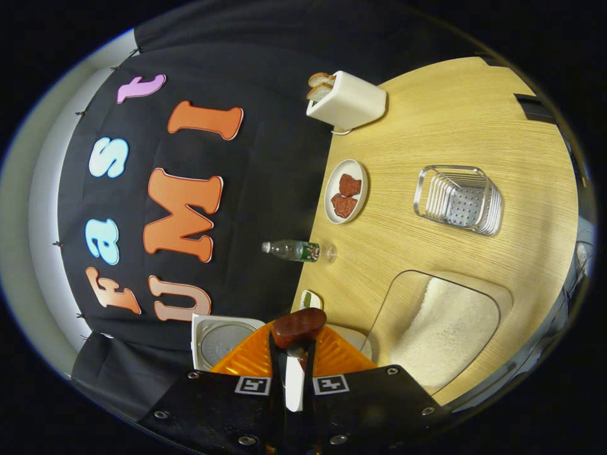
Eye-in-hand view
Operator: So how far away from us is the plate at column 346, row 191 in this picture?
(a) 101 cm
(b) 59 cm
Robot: b
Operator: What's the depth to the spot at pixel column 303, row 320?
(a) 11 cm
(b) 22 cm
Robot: a
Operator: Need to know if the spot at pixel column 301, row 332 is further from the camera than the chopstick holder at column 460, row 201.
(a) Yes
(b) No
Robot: b
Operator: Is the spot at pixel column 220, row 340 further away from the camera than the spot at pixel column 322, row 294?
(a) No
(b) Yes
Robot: a
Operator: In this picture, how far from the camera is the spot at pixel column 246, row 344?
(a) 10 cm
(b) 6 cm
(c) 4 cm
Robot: a
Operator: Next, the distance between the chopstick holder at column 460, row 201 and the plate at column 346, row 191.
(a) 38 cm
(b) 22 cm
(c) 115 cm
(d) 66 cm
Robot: a
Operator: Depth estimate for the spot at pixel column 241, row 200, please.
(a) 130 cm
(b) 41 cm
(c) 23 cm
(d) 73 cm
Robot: d
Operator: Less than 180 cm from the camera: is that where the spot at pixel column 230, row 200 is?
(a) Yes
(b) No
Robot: a
